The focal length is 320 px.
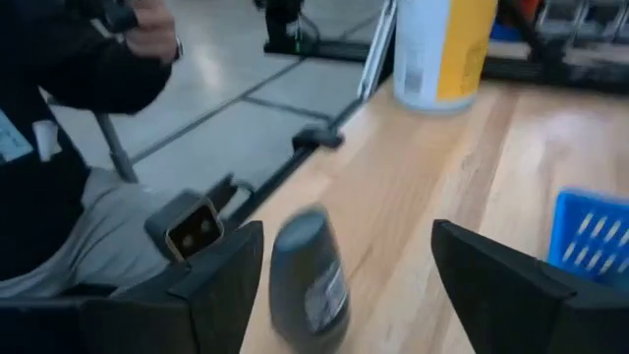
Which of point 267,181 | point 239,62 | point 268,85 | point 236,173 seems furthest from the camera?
point 239,62

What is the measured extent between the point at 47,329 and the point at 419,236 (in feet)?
0.829

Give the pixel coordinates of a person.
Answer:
(59,147)

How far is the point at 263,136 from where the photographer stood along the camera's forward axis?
6.618ft

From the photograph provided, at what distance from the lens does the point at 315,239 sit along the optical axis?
0.430 ft

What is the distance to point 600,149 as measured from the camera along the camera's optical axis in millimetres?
319

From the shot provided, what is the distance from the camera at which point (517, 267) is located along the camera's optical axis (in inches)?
2.76

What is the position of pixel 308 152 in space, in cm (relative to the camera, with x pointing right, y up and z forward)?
(-0.9, 3.0, 36.7)

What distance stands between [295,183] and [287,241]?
198 millimetres

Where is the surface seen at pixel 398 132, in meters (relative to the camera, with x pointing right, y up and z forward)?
(0.098, 0.056, 0.380)

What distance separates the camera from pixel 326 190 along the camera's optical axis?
31.4cm

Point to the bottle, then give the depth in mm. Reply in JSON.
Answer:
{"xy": [309, 277], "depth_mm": 137}

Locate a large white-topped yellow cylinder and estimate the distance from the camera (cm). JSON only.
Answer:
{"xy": [443, 50], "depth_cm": 35.4}

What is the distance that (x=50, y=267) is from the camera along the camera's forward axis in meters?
0.556

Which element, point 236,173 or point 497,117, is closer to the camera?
point 497,117

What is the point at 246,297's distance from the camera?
8.8 centimetres

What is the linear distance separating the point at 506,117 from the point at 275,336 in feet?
1.168

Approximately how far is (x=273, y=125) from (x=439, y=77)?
1.808 m

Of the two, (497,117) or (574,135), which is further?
(497,117)

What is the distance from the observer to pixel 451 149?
0.343 meters
